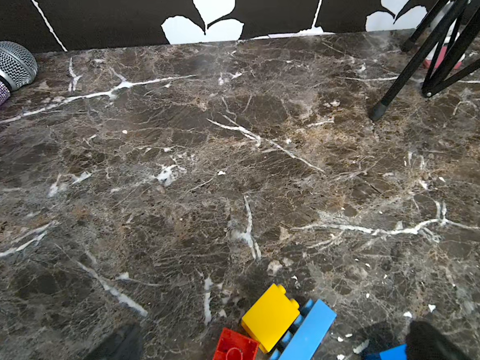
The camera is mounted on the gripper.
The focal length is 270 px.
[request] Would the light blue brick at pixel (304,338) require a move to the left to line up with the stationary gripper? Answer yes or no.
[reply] Yes
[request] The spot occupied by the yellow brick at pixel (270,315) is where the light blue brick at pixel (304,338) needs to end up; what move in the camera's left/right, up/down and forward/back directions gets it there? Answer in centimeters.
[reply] 2.7 cm to the left / 1.4 cm up / 0.6 cm forward
